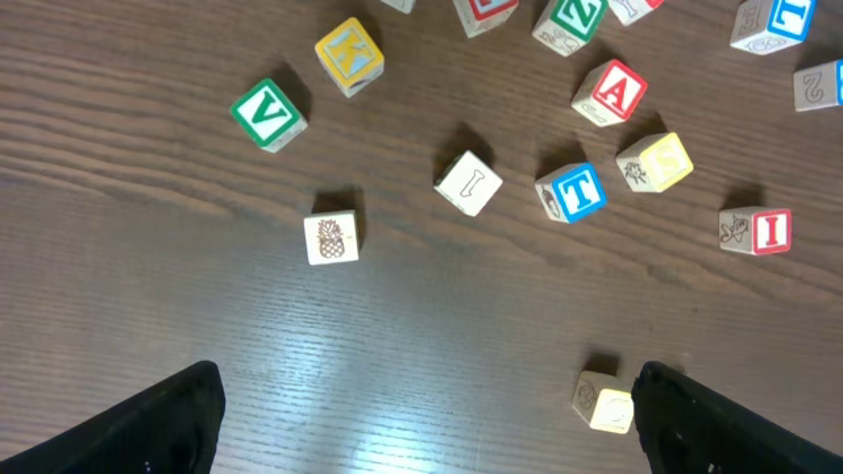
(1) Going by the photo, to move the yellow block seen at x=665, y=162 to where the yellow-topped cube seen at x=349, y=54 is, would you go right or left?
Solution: left
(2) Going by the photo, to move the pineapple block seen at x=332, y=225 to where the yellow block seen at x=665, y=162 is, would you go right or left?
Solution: right
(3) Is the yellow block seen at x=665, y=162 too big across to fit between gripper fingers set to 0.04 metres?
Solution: no
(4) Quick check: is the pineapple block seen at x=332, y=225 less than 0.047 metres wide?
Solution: yes
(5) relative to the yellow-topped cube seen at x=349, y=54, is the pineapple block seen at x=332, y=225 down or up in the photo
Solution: down
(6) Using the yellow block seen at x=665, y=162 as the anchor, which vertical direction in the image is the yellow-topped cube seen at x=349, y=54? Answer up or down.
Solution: up
